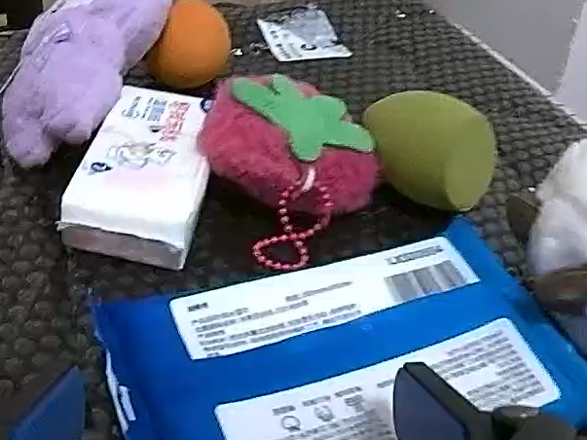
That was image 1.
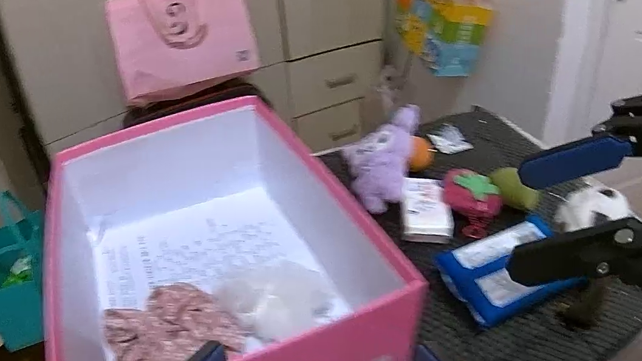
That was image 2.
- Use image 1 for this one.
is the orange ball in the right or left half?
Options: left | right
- left
